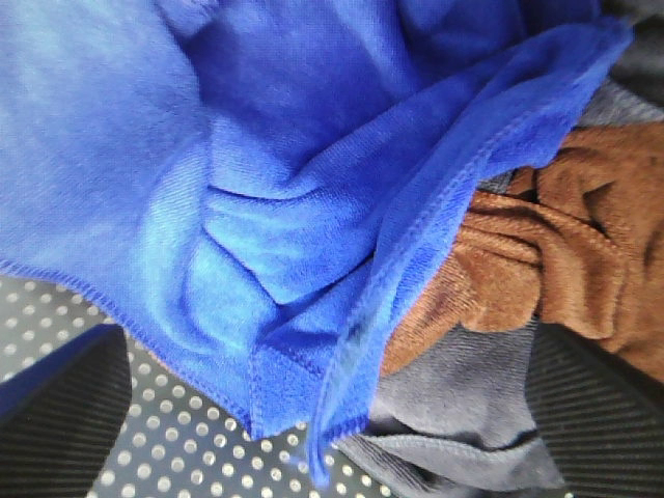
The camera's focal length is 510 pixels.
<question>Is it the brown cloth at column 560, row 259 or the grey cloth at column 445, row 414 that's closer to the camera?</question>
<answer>Looks like the brown cloth.</answer>
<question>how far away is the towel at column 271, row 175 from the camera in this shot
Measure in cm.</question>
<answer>Somewhere near 18.4 centimetres.</answer>
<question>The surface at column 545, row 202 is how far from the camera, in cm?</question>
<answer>Around 19.9 centimetres.</answer>
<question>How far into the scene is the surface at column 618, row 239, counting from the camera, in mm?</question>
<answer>It's 193 millimetres away.</answer>
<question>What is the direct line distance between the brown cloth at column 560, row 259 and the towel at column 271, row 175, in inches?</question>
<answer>Estimated: 4.3 inches.</answer>
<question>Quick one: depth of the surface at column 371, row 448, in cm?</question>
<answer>Roughly 24.2 centimetres.</answer>
